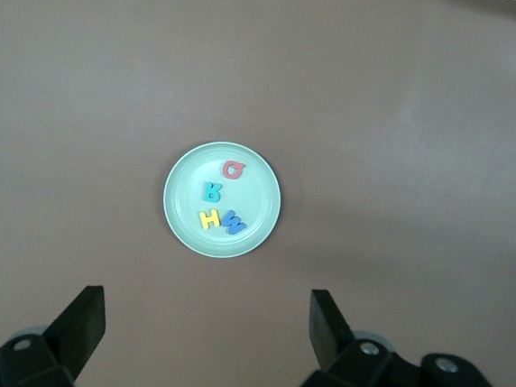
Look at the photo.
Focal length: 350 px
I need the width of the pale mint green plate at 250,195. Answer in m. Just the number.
0.199

